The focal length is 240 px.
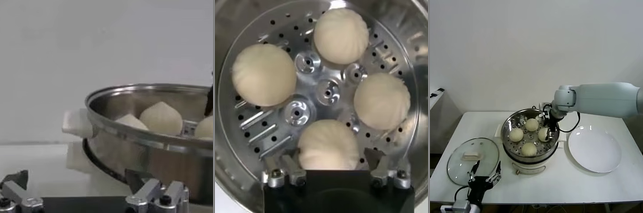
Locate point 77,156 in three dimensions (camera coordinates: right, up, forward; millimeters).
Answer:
(-46, -79, 380)

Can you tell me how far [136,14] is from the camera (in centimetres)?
66.2

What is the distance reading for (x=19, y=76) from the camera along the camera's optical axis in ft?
2.145

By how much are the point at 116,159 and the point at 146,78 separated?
0.447 meters

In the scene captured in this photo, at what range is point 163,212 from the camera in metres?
0.157

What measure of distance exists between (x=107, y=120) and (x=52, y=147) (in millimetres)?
436

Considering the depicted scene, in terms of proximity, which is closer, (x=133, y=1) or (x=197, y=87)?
(x=197, y=87)

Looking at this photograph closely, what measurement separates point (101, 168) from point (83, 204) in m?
0.157

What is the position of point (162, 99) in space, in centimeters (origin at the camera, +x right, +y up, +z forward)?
(10.7, 1.2, 50.5)

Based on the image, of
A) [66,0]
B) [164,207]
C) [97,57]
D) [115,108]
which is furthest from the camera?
[97,57]

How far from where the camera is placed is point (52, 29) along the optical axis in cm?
63.5

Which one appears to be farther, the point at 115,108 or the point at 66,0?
the point at 66,0

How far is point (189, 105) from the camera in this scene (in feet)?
1.638

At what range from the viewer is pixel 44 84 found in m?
0.671

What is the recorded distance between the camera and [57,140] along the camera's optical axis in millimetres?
723

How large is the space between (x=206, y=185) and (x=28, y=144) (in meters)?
0.550

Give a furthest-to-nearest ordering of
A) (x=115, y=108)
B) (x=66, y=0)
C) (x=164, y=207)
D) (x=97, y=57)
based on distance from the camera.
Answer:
1. (x=97, y=57)
2. (x=66, y=0)
3. (x=115, y=108)
4. (x=164, y=207)

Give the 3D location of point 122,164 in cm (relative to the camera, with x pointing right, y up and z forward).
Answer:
(1.8, -7.0, 29.8)

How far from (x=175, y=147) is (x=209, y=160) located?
0.109 feet

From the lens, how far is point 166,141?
10.19 inches

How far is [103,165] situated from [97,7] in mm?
459

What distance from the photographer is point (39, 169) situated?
0.576 m

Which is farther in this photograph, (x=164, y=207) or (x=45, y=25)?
(x=45, y=25)
